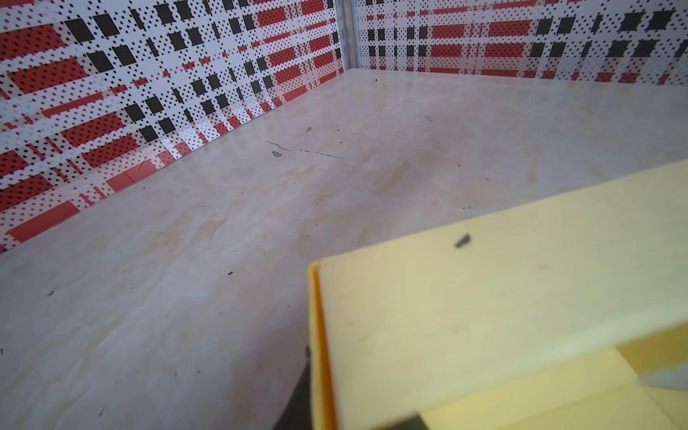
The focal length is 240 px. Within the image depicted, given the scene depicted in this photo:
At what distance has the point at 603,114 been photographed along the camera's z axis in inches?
12.09

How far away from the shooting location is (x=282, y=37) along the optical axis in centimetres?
52.6

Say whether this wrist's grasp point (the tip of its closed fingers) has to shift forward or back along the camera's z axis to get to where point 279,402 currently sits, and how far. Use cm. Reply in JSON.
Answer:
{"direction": "forward", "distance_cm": 4.7}

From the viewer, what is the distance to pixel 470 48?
0.509 meters

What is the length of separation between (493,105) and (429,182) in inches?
8.23

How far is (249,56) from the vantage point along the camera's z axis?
491 millimetres

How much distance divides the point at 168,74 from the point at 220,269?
0.368 metres

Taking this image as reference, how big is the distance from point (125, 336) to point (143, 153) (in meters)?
0.337

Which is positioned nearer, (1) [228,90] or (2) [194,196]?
(2) [194,196]

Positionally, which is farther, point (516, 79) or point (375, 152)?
point (516, 79)

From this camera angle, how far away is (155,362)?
16.8 centimetres

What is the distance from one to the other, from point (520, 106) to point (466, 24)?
0.251m

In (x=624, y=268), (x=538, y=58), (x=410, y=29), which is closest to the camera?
(x=624, y=268)

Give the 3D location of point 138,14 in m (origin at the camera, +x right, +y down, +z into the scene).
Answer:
(-0.306, -0.268, 0.352)

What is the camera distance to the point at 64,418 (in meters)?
0.151

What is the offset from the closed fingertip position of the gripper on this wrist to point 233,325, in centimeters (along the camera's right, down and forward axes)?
(-8.5, 2.7, 8.4)

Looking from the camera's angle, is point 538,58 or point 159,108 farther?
point 538,58

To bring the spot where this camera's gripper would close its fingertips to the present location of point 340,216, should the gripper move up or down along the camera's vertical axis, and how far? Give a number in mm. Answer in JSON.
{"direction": "up", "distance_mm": 47}

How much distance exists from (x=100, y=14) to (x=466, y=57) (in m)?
0.623

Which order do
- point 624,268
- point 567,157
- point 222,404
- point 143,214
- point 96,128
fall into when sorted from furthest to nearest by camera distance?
point 96,128 → point 143,214 → point 567,157 → point 222,404 → point 624,268

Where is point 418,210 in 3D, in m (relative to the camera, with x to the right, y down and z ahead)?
(0.067, -0.002, 0.234)

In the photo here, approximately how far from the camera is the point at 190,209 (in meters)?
0.290

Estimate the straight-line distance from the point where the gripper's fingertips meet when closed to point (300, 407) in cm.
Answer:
3.5

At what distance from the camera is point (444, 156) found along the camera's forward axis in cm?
29.2

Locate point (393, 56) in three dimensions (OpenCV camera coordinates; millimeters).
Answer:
(113, -368, 613)

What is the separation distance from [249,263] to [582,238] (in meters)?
0.219

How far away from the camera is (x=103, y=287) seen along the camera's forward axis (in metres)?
0.223
